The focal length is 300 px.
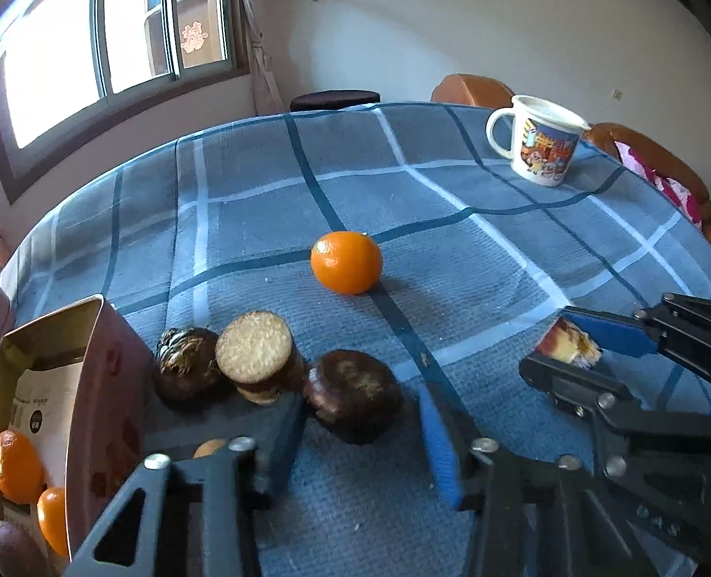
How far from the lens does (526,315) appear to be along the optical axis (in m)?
0.155

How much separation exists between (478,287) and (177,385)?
17.2cm

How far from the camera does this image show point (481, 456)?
6.6cm

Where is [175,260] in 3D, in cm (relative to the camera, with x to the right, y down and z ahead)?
(-14.0, -2.5, 20.1)

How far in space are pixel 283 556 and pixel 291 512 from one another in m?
0.020

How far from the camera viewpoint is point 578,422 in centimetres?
10.6

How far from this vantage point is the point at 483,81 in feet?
3.375

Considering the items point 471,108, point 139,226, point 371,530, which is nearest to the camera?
point 371,530

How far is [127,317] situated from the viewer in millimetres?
164

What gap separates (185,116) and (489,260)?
68.14 inches

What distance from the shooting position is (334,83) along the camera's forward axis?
198.4 cm

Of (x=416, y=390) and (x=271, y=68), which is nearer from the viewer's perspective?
(x=416, y=390)

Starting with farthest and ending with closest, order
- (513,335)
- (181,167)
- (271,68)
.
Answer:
(271,68)
(181,167)
(513,335)

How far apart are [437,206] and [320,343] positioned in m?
0.159

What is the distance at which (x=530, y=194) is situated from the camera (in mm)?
272

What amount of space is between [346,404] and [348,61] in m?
2.527

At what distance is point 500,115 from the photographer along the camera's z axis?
281 mm

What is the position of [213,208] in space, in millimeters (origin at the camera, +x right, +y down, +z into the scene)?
(-126, -72, 235)

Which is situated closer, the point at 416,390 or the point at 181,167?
the point at 416,390

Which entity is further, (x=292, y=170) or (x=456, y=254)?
(x=292, y=170)

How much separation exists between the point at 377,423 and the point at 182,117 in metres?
1.766

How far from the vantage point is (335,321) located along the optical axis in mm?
157

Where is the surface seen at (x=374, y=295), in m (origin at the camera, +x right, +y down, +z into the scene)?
(0.011, 0.004, 0.170)
